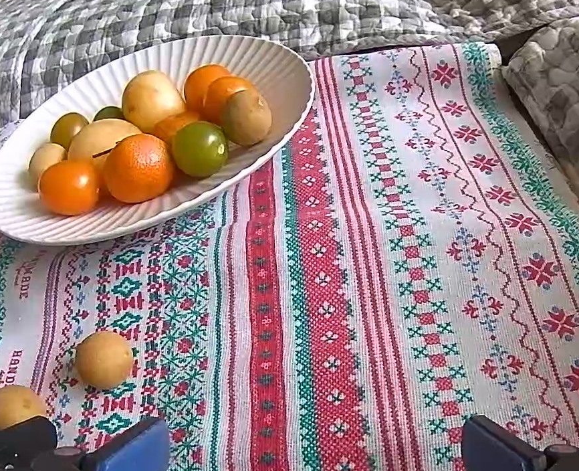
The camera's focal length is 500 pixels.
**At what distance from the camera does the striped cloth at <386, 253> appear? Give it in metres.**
~0.219 m

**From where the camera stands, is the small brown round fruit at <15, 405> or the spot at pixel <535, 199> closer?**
The small brown round fruit at <15, 405>

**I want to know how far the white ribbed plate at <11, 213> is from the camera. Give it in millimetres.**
~248 mm

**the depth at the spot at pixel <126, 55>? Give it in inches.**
~13.9 in

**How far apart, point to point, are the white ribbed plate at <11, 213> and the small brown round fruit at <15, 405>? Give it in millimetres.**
~121 mm

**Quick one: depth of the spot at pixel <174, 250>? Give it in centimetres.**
~23.9 cm

